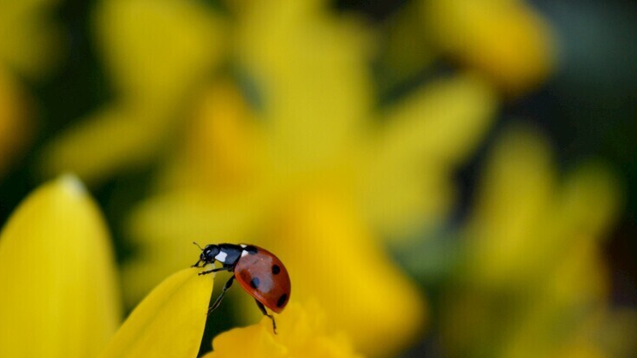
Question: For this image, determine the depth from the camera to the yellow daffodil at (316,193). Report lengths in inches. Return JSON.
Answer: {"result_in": 7.8}

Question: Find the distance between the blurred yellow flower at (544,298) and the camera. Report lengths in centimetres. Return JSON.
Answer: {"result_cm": 21.3}

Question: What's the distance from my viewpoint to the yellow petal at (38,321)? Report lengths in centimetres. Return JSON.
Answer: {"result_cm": 12.3}

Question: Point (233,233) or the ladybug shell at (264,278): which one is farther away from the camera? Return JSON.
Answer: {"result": "point (233,233)"}

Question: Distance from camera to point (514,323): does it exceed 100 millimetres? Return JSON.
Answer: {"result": true}

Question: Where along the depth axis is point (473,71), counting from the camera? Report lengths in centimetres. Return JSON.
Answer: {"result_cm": 24.3}

